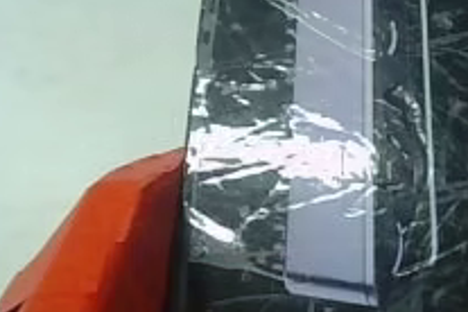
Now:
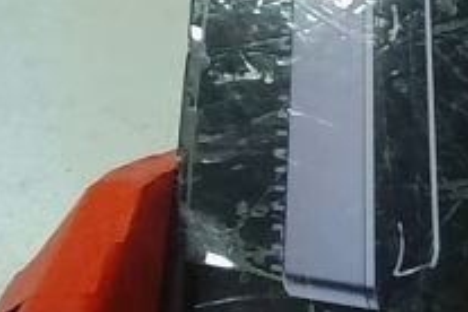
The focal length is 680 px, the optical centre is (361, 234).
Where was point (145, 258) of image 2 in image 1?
on the gripper
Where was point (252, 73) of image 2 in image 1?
moved
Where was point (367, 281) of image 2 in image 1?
moved
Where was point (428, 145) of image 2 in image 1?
moved
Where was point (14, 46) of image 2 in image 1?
out of view
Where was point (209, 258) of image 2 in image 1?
moved
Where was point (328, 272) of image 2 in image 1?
moved
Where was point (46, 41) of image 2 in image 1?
out of view
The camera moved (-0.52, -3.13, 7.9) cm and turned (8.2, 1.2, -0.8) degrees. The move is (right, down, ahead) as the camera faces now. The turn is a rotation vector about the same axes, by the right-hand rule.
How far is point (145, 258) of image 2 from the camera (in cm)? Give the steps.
Same point in image 1: it moves with the camera, so can't triangulate
Depth ≈ 10.1 cm
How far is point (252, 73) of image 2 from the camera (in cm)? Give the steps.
Same point in image 1: it moved, so can't triangulate
Depth ≈ 11.9 cm
